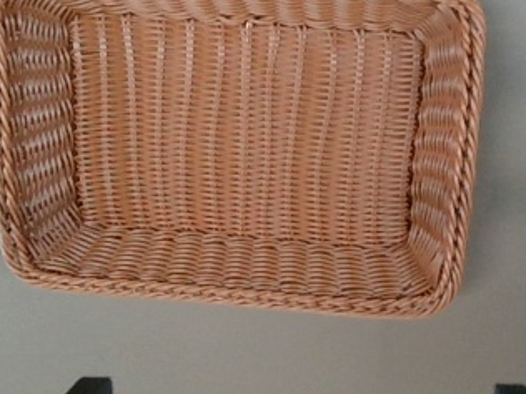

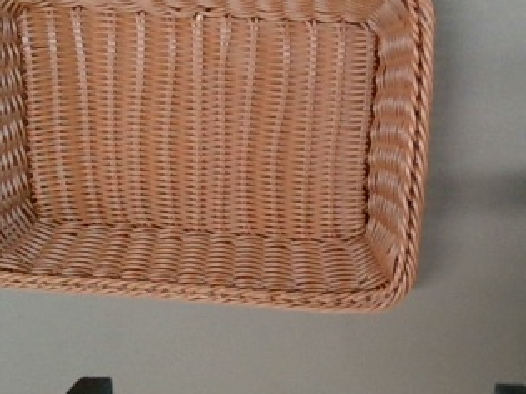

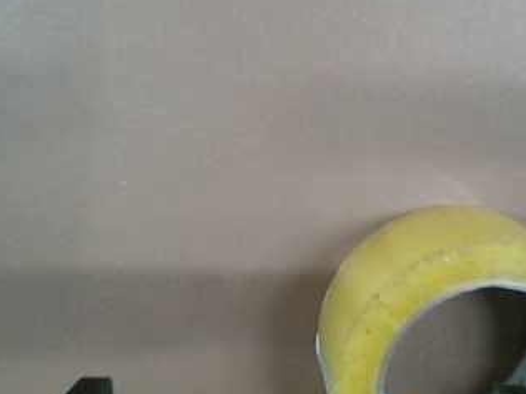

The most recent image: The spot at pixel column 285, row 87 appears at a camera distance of 241 mm.
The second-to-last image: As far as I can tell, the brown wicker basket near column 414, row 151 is 442 mm from the camera.
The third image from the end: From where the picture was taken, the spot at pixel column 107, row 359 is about 591 mm away.
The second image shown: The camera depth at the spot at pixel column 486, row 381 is 544 mm.
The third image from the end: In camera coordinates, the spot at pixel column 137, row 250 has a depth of 536 mm.
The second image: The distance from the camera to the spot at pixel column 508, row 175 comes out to 496 mm.
